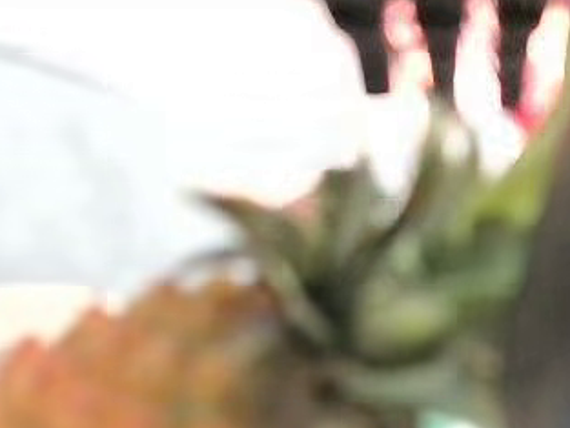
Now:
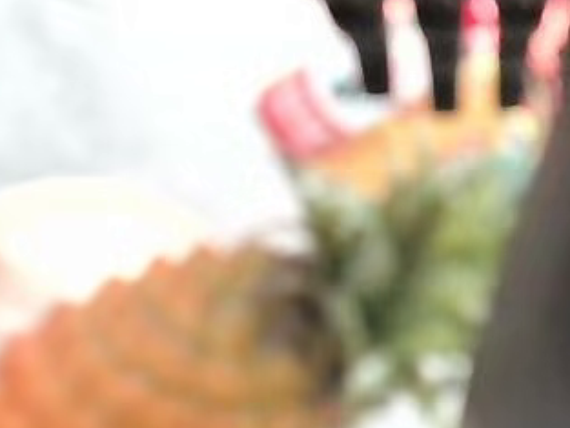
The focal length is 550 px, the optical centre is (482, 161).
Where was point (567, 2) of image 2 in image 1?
on the gripper
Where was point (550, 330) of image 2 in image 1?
on the gripper
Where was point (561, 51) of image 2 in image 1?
on the gripper
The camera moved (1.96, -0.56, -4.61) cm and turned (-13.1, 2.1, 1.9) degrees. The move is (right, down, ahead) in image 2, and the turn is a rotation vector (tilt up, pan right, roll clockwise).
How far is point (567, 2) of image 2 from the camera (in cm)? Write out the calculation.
Same point in image 1: it moves with the camera, so can't triangulate
Estimated depth ≈ 6.8 cm
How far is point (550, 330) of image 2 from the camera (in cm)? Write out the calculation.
Same point in image 1: it moves with the camera, so can't triangulate
Estimated depth ≈ 7.8 cm
